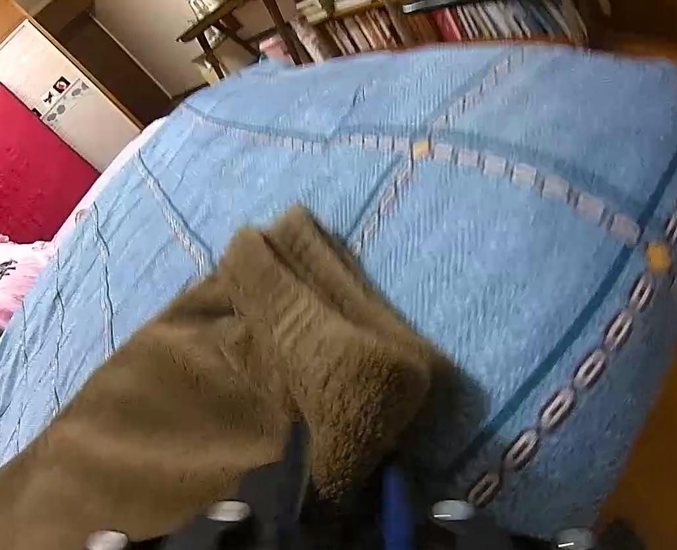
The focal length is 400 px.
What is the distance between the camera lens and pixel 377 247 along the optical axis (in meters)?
0.19

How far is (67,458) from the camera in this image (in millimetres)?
175

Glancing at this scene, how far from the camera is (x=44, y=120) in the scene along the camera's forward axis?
2.84m

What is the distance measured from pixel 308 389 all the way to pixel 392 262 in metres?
0.08

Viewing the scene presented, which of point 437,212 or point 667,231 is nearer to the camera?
point 667,231

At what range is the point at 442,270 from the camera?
0.16 m

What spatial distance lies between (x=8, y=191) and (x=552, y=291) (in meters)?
3.81

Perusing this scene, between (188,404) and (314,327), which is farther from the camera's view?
(188,404)

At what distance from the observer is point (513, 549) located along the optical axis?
0.191ft

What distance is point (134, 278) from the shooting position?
15.40 inches

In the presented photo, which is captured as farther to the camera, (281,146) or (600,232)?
(281,146)

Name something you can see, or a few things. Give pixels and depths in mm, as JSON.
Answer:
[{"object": "pants", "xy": [184, 404], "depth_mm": 162}, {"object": "bed", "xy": [503, 201], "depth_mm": 153}]

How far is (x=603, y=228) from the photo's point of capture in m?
0.12

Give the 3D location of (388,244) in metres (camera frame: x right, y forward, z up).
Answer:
(0.023, 0.185, 0.014)

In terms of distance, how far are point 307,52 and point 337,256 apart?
2.74m

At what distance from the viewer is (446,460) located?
0.369ft

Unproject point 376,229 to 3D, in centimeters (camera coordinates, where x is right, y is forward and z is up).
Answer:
(1.8, 19.5, 2.2)

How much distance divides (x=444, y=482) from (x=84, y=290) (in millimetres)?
565
